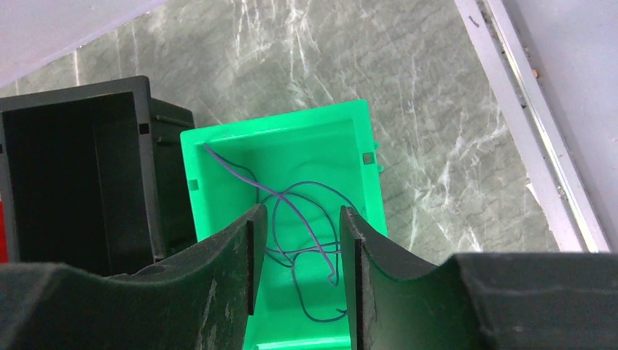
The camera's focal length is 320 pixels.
How far does the TCP still need to travel forward to reach the level of the green bin at (219, 168)?
6.7 cm

Left or right: where is the green bin at (219, 168) relative to the jaws?
left

Left or right of the gripper: the black bin at (73, 183)?
left

How far in front of the tool tip does the black bin at (73, 183) sit along the gripper's pointing direction, ignoring sideways offset?
8.2 cm

